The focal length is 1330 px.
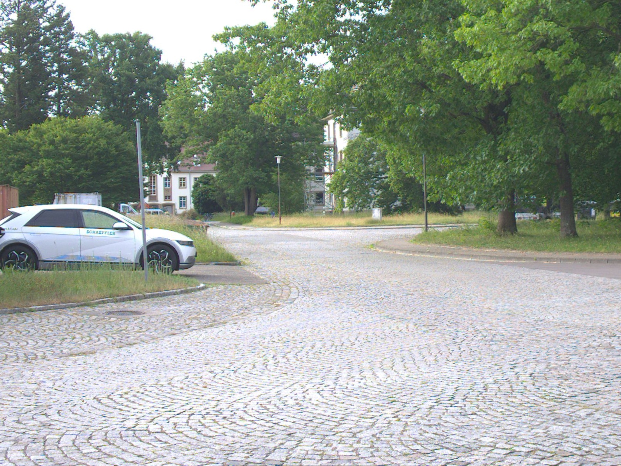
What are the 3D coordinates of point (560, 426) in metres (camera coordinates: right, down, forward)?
(1.71, 1.32, 9.11)

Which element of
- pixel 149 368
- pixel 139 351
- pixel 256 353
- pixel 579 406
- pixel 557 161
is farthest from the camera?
pixel 557 161

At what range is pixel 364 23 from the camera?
4350 cm

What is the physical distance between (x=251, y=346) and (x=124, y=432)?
18.9 feet

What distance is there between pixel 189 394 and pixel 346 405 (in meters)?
1.47

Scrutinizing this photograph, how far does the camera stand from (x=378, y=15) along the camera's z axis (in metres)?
42.4

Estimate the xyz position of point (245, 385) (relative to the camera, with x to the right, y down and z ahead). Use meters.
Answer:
(-0.55, 1.28, 11.19)

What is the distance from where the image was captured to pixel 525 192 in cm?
4709

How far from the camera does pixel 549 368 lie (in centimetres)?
1205

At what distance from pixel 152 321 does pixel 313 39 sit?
2426 cm

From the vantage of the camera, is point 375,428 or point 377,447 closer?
point 377,447

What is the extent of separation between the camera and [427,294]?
75.3ft

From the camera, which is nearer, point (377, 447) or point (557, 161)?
point (377, 447)

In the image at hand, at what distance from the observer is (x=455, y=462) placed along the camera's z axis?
26.2ft

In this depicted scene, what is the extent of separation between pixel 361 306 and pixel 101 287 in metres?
4.68

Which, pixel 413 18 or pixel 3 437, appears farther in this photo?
pixel 413 18

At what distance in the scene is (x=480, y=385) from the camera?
36.0 feet

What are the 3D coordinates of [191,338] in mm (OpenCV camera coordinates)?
(-1550, 1353, 17288)

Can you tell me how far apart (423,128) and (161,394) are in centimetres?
3298

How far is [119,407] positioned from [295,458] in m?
2.45

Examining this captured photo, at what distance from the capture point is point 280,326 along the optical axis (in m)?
17.8

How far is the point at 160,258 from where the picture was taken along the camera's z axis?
28889 mm

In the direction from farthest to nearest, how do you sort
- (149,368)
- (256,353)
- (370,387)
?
(256,353), (149,368), (370,387)
